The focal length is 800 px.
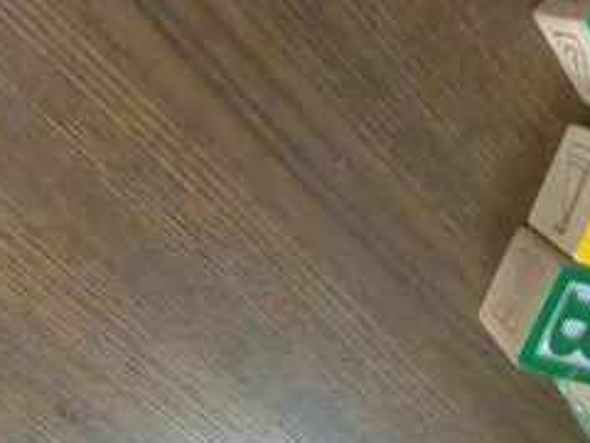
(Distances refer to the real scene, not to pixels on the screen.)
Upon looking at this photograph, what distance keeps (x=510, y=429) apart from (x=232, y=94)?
135 millimetres

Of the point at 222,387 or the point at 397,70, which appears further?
the point at 222,387

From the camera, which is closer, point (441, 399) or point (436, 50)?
point (436, 50)

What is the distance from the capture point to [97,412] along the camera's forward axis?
22.9 centimetres

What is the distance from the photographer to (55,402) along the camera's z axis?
22.7 centimetres

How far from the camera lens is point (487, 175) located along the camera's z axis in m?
0.221

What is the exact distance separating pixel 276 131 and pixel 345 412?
3.46 inches

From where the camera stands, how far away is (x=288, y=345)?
23.0 centimetres

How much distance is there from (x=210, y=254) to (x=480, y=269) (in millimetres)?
77

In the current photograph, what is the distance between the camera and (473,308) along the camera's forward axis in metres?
0.233

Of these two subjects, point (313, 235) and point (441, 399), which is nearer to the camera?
point (313, 235)

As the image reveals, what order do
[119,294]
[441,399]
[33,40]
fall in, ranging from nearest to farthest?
[33,40], [119,294], [441,399]

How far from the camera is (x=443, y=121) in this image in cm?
21.5

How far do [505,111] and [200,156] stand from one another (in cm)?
8.1

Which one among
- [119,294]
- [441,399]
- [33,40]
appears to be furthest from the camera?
[441,399]

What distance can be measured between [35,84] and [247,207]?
6.1cm

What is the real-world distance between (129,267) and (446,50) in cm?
10.0

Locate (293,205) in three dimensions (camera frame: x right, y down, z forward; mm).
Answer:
(-1, -4, 217)

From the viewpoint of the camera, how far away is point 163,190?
8.33 inches

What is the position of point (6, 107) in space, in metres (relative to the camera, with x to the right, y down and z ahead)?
(-0.072, -0.028, 0.200)

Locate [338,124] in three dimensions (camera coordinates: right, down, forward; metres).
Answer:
(0.011, -0.025, 0.211)

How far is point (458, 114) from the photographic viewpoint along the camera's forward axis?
0.215 metres

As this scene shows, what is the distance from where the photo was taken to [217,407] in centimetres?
23.3
